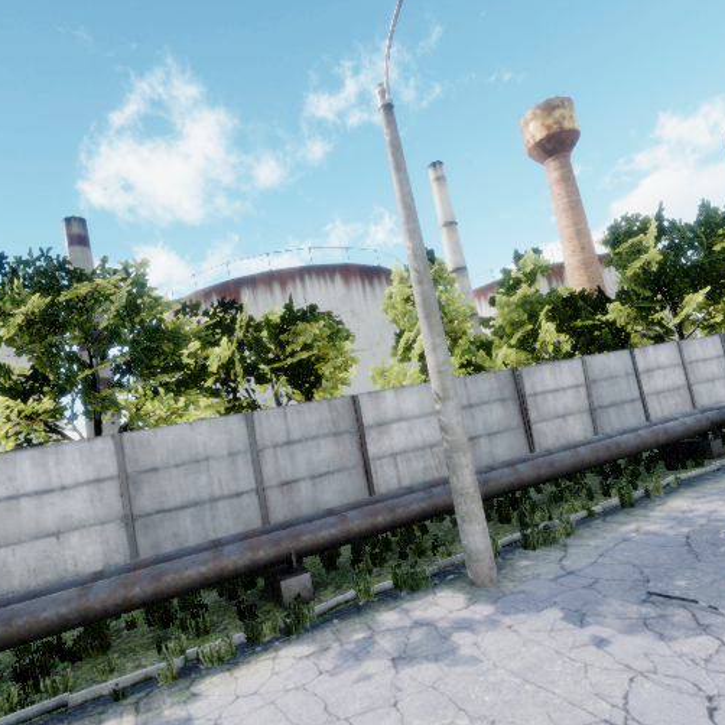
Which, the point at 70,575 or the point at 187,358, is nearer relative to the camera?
the point at 70,575

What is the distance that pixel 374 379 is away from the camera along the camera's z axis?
17930 millimetres

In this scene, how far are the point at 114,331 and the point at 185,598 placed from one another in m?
6.19

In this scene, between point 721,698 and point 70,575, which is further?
point 70,575

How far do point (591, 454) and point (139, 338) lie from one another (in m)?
12.1

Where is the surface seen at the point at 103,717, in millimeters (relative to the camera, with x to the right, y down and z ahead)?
(-3269, 4476, 5550)

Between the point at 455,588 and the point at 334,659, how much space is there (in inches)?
99.7

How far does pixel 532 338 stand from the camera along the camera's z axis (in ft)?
63.7

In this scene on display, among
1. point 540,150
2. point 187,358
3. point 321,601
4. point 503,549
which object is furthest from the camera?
point 540,150

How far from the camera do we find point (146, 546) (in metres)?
9.82

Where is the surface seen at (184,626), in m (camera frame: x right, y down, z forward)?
(-3.07, 4.55, 7.68)

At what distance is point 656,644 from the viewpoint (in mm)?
5128

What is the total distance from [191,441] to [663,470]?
42.7 ft

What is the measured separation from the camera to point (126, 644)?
7672 millimetres

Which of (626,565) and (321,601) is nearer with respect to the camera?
(626,565)

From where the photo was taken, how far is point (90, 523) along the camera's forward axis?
9.51 metres

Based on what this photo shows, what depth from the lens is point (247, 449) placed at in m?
11.0

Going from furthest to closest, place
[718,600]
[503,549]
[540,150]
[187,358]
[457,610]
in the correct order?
[540,150], [187,358], [503,549], [457,610], [718,600]

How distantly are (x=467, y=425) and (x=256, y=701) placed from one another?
9.94 meters

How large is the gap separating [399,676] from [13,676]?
6.17 metres

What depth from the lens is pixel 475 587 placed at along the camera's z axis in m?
7.55

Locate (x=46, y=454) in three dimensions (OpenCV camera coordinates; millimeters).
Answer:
(-6630, 1946, 9433)

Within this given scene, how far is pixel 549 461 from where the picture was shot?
441 inches
